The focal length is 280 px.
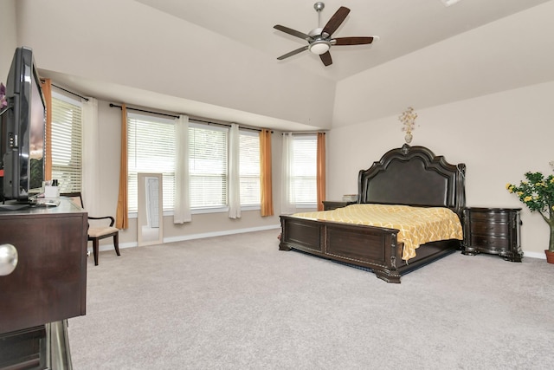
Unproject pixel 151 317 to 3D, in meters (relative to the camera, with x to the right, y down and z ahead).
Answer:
(-1.02, 1.07, 2.24)

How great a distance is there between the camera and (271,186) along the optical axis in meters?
6.63

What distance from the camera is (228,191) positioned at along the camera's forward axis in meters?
6.13

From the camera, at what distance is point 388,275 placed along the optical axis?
3088 mm

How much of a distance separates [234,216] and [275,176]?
1.51m

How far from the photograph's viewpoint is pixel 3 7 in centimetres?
264

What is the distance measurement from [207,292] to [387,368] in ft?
5.79

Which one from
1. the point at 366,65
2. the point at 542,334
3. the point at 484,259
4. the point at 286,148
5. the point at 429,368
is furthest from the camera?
the point at 286,148

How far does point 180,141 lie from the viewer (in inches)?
210

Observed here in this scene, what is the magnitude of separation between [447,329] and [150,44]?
14.3 ft

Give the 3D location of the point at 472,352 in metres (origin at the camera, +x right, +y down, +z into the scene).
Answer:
(1.24, 1.06, 1.77)

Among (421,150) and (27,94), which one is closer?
(27,94)

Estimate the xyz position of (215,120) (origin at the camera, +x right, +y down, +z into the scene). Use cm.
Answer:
(-130, -139, 593)

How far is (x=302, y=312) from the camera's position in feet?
7.59

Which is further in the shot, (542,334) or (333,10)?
(333,10)

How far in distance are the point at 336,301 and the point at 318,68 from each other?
13.5ft

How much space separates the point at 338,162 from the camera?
6.83 metres

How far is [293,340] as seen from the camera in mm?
1906

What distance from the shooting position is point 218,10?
3412 millimetres

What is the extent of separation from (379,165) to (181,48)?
419 cm

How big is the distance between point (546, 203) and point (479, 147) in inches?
48.9

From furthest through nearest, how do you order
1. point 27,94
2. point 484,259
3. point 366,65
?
point 366,65 → point 484,259 → point 27,94

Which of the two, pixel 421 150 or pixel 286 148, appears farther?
pixel 286 148
